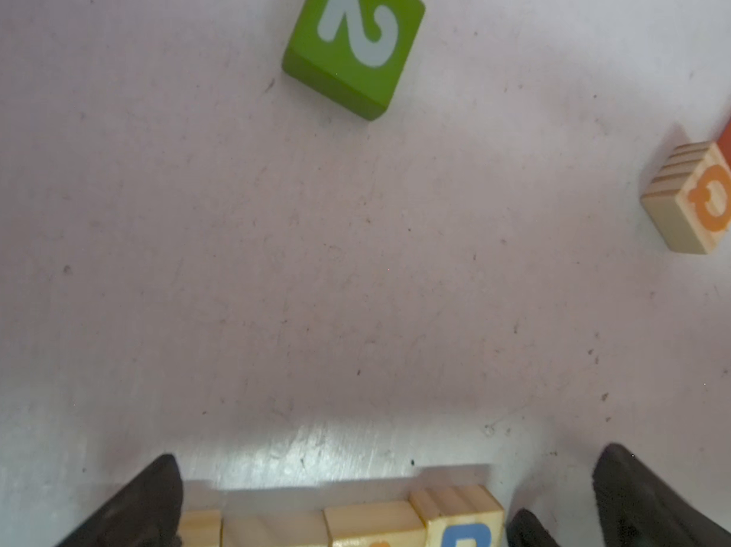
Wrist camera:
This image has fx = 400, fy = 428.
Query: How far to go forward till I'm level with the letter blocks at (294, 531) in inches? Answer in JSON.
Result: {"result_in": 0.2}
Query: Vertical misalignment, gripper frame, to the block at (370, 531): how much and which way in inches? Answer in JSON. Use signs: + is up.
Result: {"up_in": -1.3}
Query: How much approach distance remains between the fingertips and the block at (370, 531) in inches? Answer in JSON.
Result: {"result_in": 0.3}
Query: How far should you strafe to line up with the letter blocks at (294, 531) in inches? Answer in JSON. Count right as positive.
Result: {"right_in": -0.9}
